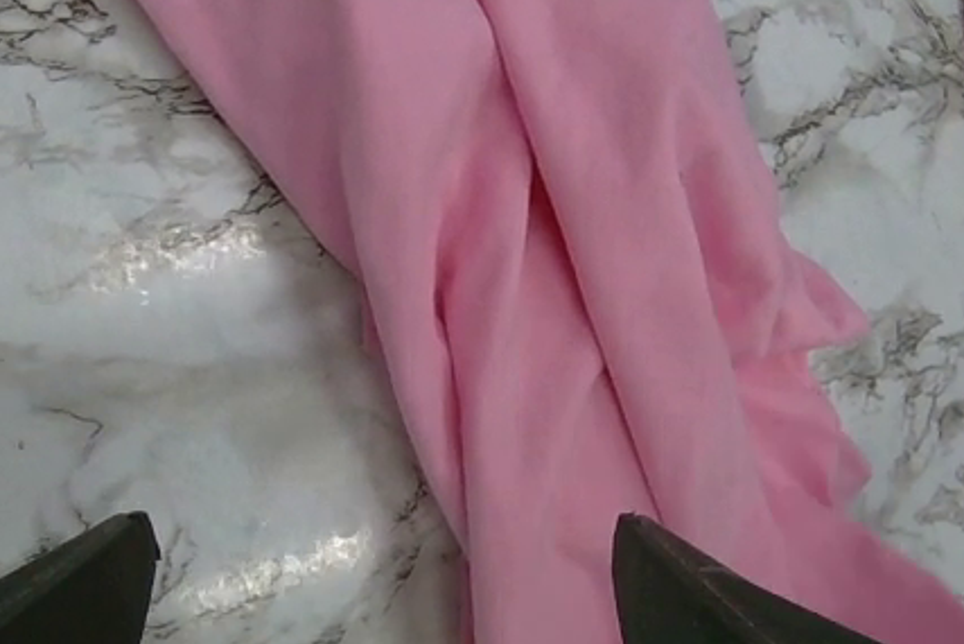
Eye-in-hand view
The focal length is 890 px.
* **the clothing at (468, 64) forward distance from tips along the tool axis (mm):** 149
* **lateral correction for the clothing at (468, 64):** right
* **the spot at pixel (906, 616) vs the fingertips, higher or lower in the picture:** lower
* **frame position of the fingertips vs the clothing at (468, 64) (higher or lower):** lower
